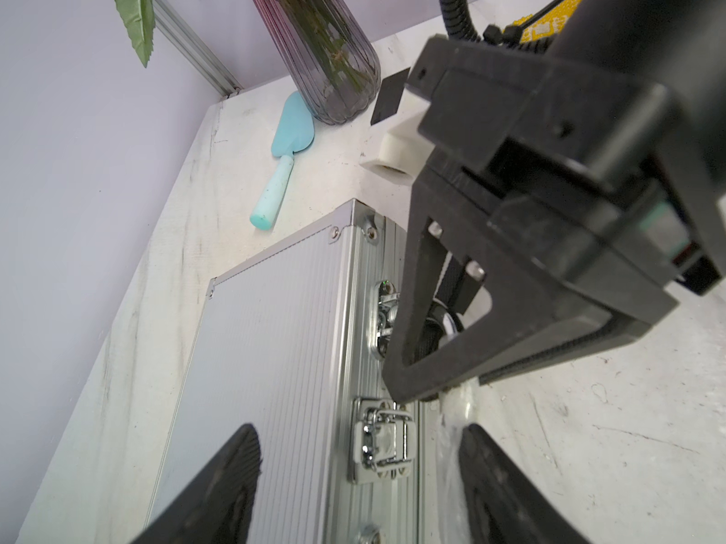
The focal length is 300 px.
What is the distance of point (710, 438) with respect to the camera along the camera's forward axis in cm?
15.4

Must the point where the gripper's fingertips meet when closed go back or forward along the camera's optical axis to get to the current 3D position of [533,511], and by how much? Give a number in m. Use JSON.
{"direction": "back", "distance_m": 0.033}

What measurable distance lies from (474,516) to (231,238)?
39.9 cm

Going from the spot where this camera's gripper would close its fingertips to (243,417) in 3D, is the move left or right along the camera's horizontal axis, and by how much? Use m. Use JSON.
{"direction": "left", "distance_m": 0.063}

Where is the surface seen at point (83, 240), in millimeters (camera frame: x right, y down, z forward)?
(-410, -43, 451)

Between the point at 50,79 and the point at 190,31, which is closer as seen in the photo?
the point at 50,79

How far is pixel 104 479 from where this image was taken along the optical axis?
35.1 centimetres

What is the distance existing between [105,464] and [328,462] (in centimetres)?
40.3

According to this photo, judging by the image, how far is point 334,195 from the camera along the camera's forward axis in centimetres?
34.9

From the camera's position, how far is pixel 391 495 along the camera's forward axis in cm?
13.3

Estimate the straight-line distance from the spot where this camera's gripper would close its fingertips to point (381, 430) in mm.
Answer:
33

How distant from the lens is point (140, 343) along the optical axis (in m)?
0.41

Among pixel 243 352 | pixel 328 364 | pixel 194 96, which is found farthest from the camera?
pixel 194 96

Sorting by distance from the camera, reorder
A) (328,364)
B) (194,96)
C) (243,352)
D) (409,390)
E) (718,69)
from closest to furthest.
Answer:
(718,69) → (409,390) → (328,364) → (243,352) → (194,96)

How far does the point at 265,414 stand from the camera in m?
0.15

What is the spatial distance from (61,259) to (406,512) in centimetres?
54.3

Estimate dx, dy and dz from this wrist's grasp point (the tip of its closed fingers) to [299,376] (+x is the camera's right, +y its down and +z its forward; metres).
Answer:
(-0.031, -0.004, 0.047)

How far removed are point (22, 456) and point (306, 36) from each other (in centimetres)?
59.8

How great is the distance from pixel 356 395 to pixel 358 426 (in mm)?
11

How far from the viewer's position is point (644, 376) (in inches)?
6.84

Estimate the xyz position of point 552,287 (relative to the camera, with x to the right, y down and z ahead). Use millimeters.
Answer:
(41, 3, 66)

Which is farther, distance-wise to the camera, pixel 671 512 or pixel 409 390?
pixel 671 512

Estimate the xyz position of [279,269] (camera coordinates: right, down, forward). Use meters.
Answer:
(-0.051, -0.001, 0.186)

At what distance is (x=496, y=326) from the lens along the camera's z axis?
0.259ft

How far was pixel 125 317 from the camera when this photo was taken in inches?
18.07

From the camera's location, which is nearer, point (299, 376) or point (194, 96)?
point (299, 376)

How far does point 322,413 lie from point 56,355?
51.0cm
